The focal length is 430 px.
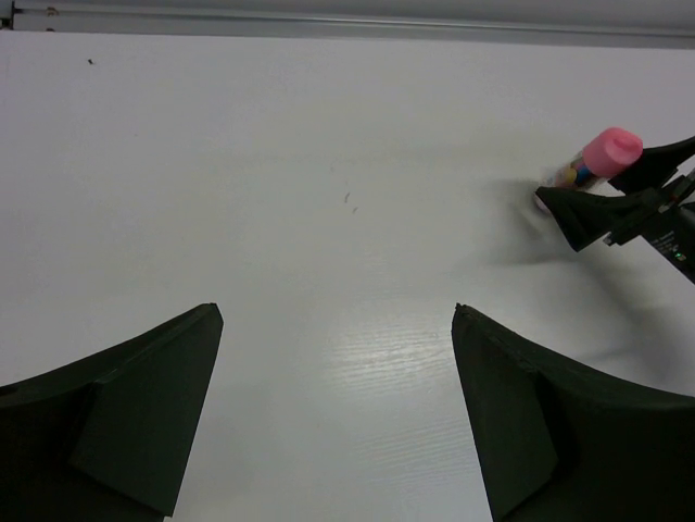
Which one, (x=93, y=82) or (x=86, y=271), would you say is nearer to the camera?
(x=86, y=271)

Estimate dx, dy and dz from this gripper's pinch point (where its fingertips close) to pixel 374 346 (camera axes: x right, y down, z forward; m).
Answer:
(0.029, 0.067, 0.281)

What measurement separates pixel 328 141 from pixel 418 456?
0.346 m

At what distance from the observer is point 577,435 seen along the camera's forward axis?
6.8cm

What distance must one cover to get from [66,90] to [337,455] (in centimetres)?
46.4

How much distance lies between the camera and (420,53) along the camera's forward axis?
0.551 meters

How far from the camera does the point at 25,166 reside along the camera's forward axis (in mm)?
415

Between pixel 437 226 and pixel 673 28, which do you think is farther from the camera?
pixel 673 28

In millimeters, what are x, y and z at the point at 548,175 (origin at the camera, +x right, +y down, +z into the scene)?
(249, -108, 534)

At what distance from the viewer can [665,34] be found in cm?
66.7

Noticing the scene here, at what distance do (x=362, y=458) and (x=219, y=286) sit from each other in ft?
0.700

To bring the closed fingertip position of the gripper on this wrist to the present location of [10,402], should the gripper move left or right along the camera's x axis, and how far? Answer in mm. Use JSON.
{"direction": "left", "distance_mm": 47}

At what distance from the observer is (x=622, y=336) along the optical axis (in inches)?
19.24

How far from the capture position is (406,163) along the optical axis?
0.499m

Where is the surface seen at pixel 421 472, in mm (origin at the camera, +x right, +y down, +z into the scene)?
(67, 202, 404)

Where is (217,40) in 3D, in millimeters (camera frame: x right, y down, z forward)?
(-158, -260, 498)

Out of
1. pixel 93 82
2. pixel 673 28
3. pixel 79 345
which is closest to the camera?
pixel 79 345

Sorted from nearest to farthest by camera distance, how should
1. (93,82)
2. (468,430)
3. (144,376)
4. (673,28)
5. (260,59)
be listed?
(144,376)
(468,430)
(93,82)
(260,59)
(673,28)

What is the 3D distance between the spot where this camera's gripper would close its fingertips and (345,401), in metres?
0.286

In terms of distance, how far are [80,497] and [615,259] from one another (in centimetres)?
57.9

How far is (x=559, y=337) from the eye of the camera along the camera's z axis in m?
0.473

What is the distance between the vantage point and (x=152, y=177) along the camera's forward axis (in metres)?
0.437

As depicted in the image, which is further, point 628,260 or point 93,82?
point 628,260

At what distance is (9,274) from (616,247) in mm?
656

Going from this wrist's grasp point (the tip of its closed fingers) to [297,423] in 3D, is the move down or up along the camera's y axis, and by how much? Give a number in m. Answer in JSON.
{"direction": "down", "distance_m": 0.132}

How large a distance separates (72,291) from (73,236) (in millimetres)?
55

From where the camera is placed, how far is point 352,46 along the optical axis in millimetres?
533
